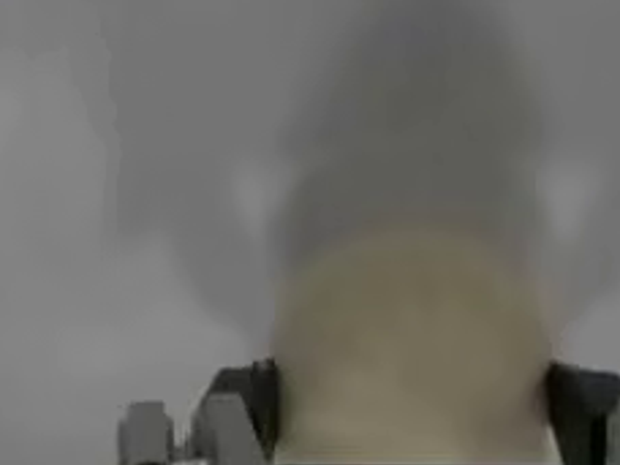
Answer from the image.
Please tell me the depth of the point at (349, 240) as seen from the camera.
23.9 cm from the camera.
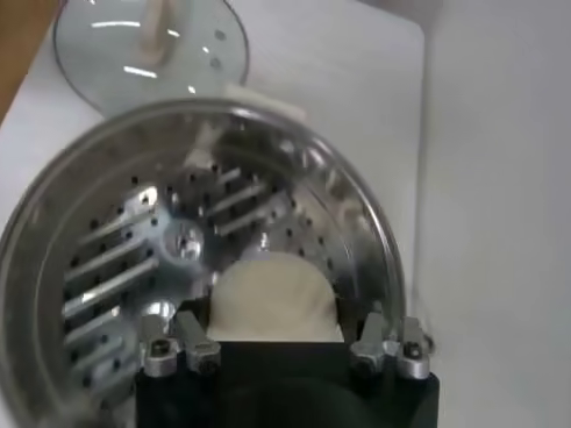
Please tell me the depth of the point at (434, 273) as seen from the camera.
54.1 cm from the camera.
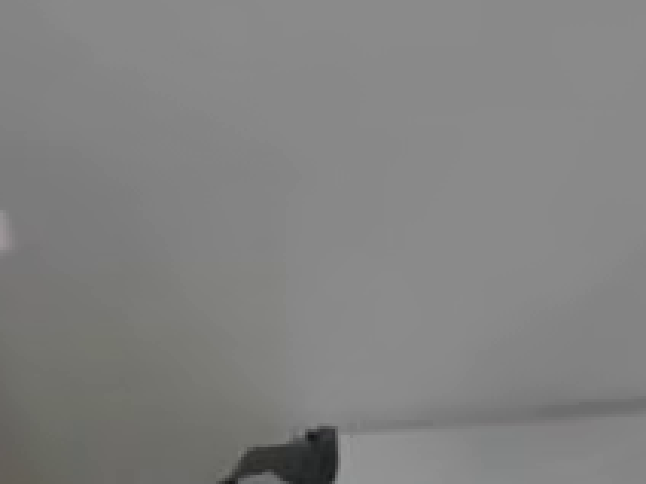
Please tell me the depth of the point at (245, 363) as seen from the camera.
75.6 cm from the camera.
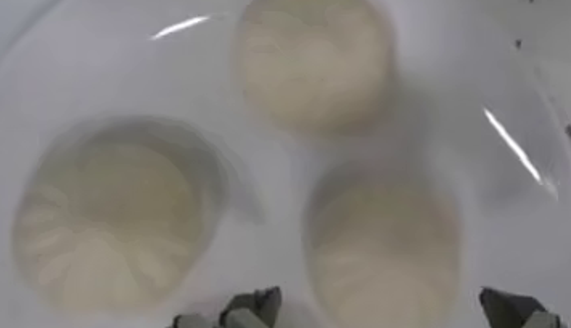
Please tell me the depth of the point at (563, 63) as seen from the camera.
30.1 cm from the camera.
